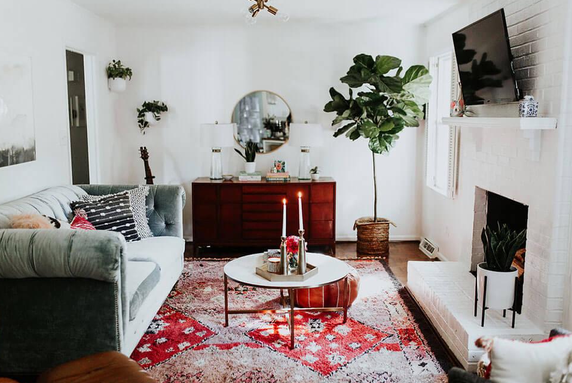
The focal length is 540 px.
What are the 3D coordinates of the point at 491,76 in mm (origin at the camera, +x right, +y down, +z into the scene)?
(1337, -751, 3525)

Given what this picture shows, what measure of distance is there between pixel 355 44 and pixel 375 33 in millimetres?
240

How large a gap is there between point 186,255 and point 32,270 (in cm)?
279

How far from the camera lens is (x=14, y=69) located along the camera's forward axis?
3698 millimetres

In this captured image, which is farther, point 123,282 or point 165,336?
point 165,336

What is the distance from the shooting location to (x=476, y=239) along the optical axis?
417cm

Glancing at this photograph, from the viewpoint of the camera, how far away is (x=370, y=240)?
548cm

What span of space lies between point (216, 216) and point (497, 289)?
10.3 ft

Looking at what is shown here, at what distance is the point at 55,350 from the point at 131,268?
0.72 metres

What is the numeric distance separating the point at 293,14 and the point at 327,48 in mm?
698

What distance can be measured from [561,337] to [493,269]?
132 centimetres

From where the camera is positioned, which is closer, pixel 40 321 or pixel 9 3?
pixel 40 321

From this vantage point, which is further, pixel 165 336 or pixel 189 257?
pixel 189 257

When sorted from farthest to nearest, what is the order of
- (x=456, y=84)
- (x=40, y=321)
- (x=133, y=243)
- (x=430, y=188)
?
(x=430, y=188)
(x=456, y=84)
(x=133, y=243)
(x=40, y=321)

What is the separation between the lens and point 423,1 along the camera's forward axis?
467 centimetres

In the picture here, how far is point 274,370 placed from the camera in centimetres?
302

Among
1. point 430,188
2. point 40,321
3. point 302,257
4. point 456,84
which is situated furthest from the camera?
point 430,188

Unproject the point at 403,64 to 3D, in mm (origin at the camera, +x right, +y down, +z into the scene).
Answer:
(1275, -1369, 5853)

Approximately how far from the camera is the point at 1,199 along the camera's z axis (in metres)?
3.57

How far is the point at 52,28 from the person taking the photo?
4.29 meters

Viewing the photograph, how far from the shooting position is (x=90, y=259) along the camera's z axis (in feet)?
8.81

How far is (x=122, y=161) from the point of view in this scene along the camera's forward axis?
5.95 m

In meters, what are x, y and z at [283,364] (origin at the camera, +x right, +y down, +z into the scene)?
(-0.02, 0.98, 3.09)
